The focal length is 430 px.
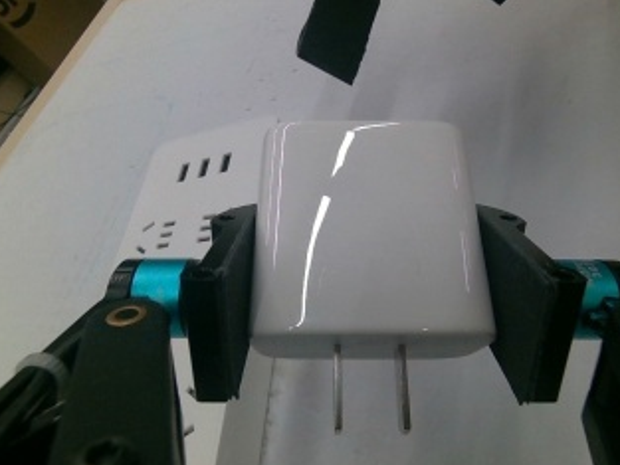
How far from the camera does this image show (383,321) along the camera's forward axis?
0.071 meters

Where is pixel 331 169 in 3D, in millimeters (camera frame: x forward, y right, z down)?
(84, 4, -12)

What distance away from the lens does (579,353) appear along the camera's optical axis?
14.1cm

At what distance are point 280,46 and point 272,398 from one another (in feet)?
0.838

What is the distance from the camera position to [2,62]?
2.304 m

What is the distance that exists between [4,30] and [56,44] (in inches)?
8.83

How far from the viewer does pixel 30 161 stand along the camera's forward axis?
40.4 cm

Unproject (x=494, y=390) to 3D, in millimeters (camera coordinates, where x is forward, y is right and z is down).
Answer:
(150, 66, 56)

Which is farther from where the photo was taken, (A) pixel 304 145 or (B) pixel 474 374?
(B) pixel 474 374

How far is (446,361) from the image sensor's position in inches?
6.37

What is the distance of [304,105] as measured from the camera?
0.911 ft

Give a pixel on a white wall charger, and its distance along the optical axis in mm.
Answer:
[365, 238], 77 mm

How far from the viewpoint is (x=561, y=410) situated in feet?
0.455

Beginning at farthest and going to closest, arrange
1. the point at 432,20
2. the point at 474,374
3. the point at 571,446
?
the point at 432,20
the point at 474,374
the point at 571,446

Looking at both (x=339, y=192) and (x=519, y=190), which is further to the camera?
(x=519, y=190)

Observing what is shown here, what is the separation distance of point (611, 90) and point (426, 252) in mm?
178

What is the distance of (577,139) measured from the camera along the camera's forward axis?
0.185 m

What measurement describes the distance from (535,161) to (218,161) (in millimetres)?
157
